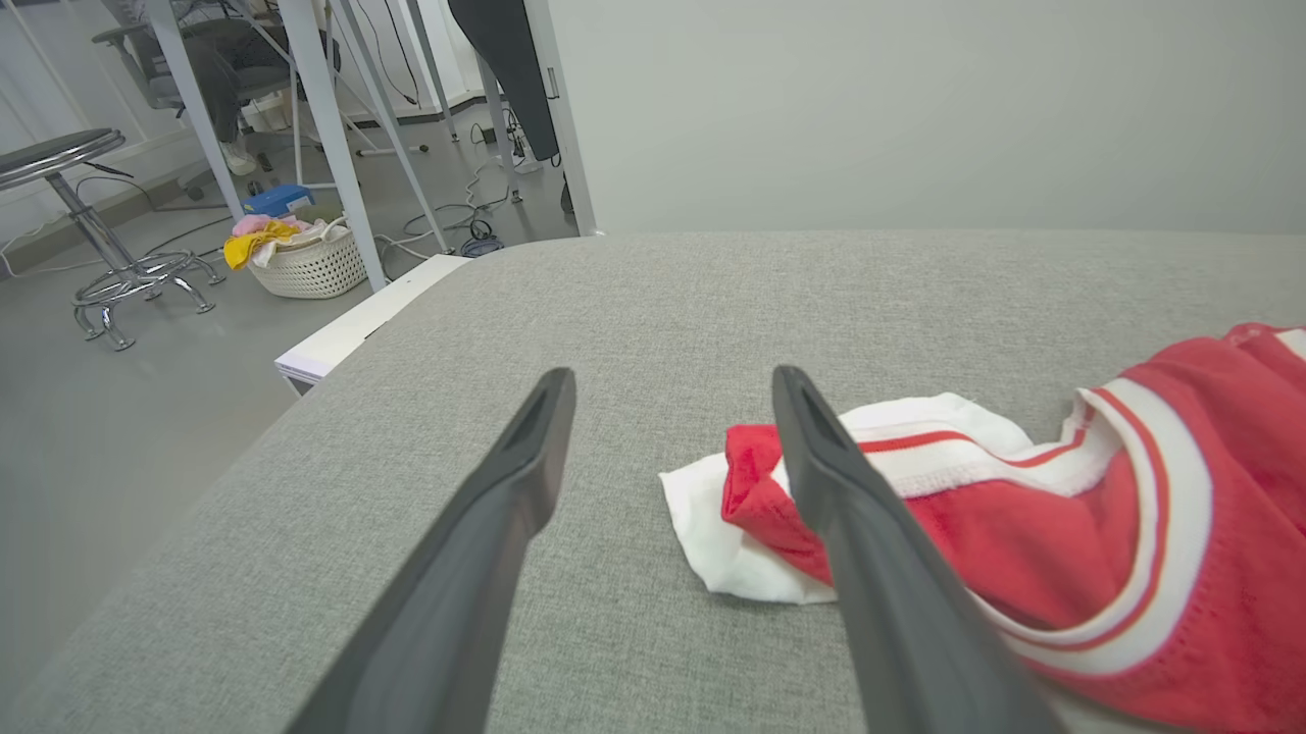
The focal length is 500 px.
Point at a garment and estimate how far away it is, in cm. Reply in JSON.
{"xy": [1117, 533], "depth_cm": 13.0}
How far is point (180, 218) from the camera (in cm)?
203.6
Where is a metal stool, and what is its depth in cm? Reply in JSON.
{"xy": [138, 276], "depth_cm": 127.5}
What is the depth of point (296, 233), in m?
1.220
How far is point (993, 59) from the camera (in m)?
0.468
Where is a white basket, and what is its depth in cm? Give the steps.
Position in the image: (314, 271)
Edges: (298, 247), (323, 297)
Size in pixels = sqrt((323 - 298)**2 + (297 - 247)**2) = 56 px
Real size ~ 13.3 cm
Depth = focal length * real size / size in pixels = 500 * 13.3 / 56 = 118.8 cm
